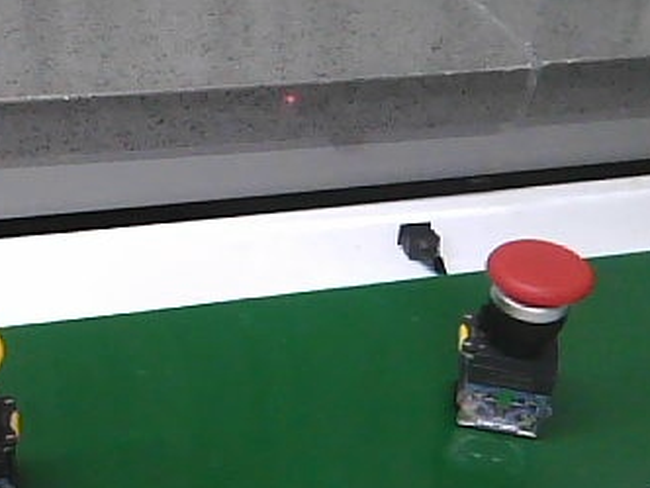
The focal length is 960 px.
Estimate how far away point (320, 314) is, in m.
0.45
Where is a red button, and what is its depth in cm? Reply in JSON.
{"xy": [537, 273], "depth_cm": 36.3}
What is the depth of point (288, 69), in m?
0.59
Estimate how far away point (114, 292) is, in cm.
57.5
